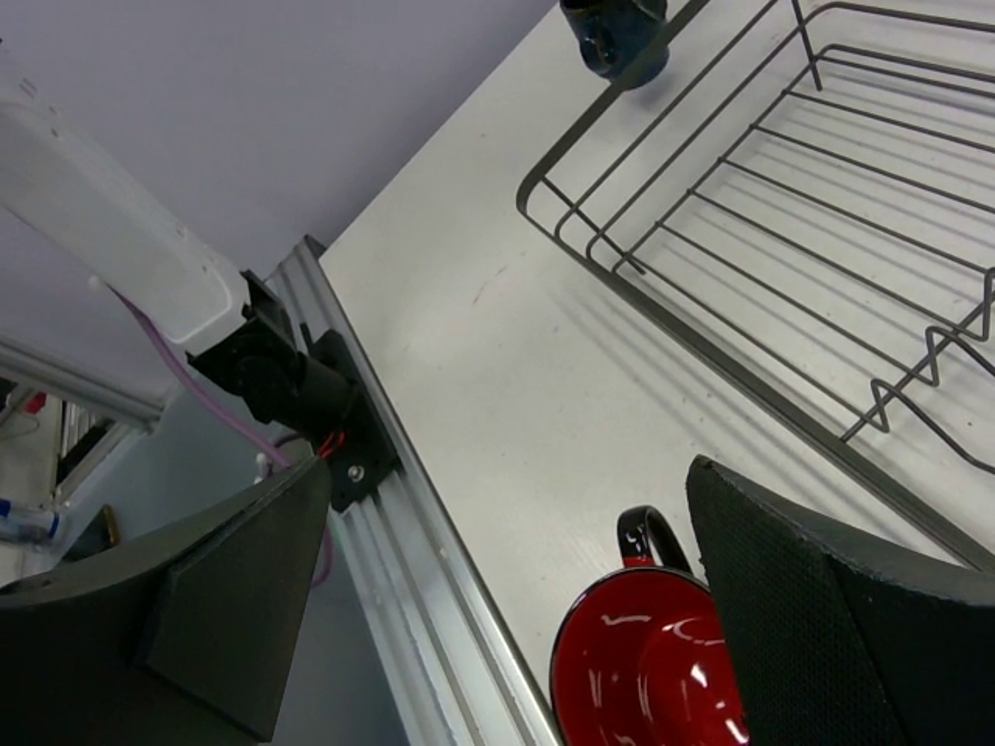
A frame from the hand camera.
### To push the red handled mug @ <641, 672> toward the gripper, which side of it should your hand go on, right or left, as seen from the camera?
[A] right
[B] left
[A] right

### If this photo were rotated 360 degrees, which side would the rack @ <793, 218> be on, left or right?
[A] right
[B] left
[A] right

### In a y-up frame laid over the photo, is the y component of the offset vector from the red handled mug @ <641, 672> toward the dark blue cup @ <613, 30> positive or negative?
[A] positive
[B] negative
[A] positive

